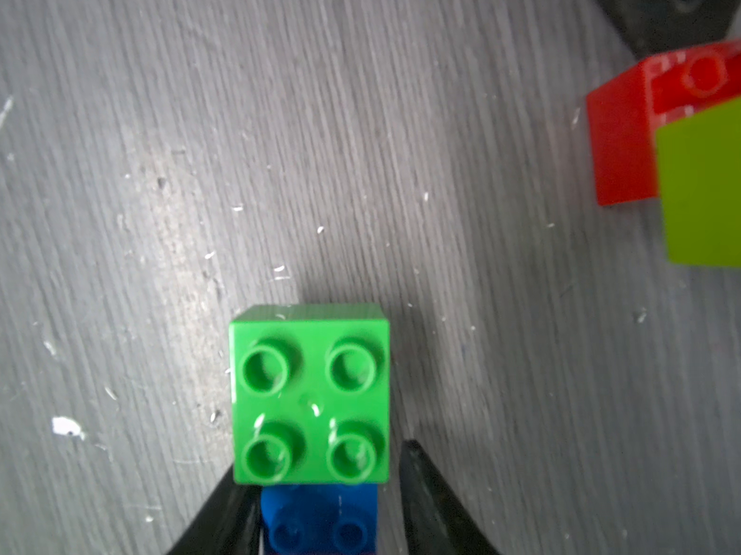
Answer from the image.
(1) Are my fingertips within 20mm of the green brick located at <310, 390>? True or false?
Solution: False.
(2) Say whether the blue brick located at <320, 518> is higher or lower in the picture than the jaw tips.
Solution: Lower.
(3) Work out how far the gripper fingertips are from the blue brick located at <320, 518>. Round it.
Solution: About 2cm.
